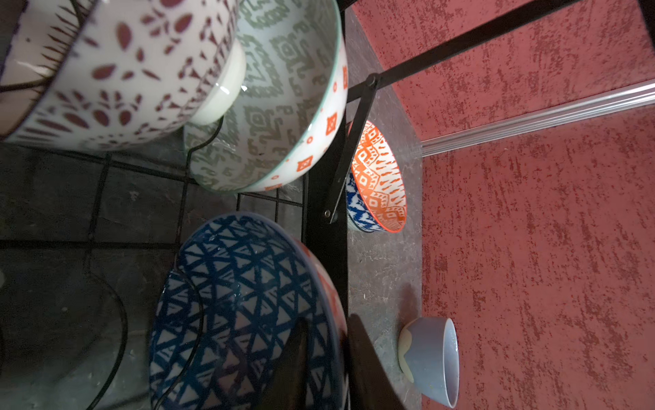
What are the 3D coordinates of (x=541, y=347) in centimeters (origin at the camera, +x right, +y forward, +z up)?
(41.5, 43.7, -26.5)

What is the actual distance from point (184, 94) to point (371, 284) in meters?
0.338

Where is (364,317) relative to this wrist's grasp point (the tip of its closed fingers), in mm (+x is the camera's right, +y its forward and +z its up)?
(59, 232, -106)

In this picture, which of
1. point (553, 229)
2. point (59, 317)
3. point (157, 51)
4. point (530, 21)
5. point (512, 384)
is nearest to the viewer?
point (157, 51)

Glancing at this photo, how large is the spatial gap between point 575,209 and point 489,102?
28.4cm

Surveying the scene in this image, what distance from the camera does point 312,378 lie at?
0.090 m

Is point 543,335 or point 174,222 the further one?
point 543,335

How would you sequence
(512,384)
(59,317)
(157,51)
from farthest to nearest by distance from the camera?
(512,384)
(59,317)
(157,51)

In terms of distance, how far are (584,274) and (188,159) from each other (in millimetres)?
673

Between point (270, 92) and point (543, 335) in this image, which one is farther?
point (543, 335)

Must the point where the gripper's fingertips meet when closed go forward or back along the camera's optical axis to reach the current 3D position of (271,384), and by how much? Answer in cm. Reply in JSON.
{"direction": "back", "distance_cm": 3.2}

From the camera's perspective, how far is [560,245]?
47.5 centimetres

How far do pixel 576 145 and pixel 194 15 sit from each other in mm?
764

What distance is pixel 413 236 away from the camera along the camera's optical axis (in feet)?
1.753

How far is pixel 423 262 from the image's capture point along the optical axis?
2.044ft

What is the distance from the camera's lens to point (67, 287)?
0.368ft

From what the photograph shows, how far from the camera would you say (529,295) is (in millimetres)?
475

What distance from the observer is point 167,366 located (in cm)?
12.9

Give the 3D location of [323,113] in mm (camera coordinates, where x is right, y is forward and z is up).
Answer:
(0, 100, 34)

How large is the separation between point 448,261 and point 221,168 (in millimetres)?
607

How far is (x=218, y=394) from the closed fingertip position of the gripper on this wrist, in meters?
0.088

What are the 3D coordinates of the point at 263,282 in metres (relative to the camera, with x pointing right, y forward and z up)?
(-0.037, 0.141, -0.047)

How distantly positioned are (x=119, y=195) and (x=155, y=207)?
0.018 m

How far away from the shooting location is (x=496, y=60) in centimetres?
47.8

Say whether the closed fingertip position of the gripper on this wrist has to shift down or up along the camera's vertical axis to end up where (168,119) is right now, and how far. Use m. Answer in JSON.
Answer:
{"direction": "up", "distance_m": 0.077}

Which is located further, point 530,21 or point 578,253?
point 578,253

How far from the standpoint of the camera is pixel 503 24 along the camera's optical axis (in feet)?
0.449
